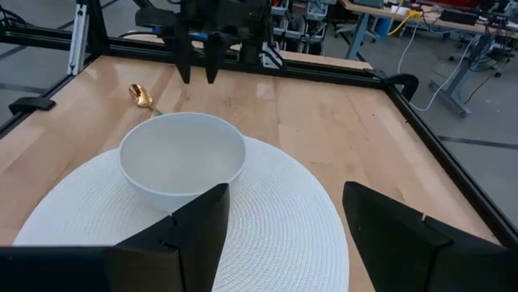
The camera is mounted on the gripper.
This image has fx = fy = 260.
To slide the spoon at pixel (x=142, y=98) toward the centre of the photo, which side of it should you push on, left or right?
left
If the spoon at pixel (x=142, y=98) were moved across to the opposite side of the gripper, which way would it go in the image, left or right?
right
